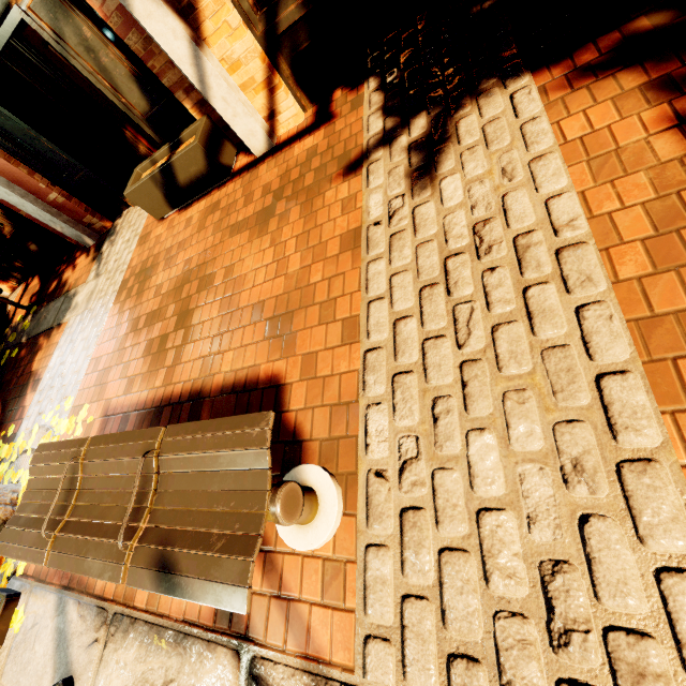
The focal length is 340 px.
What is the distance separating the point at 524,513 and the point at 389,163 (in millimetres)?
2519

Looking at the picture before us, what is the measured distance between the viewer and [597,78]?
2066 millimetres

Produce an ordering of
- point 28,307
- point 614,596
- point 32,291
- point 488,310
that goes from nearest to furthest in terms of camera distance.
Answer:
point 614,596, point 488,310, point 28,307, point 32,291

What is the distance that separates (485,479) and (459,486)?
0.12 m

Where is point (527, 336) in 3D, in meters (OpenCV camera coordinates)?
(0.88, -0.03, 1.64)

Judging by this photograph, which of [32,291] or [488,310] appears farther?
[32,291]

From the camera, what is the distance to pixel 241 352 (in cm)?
275

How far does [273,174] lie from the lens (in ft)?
12.1

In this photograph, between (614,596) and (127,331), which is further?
(127,331)

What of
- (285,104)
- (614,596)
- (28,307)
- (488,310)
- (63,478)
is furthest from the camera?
(28,307)

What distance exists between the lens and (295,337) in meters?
2.50

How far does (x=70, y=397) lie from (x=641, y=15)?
19.6 feet

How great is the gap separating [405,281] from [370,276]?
281 millimetres

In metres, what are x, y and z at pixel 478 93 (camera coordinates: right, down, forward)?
(0.99, -1.82, 2.50)

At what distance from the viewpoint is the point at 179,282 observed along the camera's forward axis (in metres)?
3.82

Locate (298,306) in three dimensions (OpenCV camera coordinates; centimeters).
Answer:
(-34, -28, 262)

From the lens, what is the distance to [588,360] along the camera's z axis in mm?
1468

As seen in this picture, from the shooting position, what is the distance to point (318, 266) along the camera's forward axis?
8.79 feet

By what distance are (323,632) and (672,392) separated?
1.80m

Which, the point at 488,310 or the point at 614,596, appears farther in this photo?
the point at 488,310

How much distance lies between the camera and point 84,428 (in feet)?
11.8

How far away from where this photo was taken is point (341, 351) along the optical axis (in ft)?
7.28

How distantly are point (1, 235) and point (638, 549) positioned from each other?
974 centimetres
